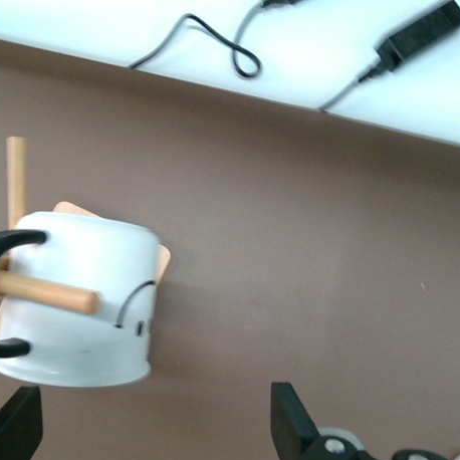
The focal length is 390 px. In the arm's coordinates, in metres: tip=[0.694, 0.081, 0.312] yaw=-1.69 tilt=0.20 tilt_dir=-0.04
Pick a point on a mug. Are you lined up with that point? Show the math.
Mug: at (49, 346)
Where the gripper would land: (180, 324)
Error right in the image ≈ -0.058 m
Error up in the image ≈ 0.016 m, after correcting for the viewing angle (in raw pixels, the point is below the landing spot)
Image right, in the arm's axes = (cos(yaw), sin(yaw)) = (cos(-1.69), sin(-1.69)) = (-0.119, -0.993)
Image up, in the arm's axes = (-sin(yaw), cos(yaw)) = (0.993, -0.119)
Move = error right × image right + error up × image up = -0.058 × (-0.119, -0.993) + 0.016 × (0.993, -0.119) = (0.023, 0.056) m
Goal = tip + move = (0.694, 0.081) + (0.023, 0.056) = (0.717, 0.137) m
Length of the move = √(0.023² + 0.056²) = 0.061 m
Lined up (within 0.02 m)? 0.061 ≥ 0.02, so no
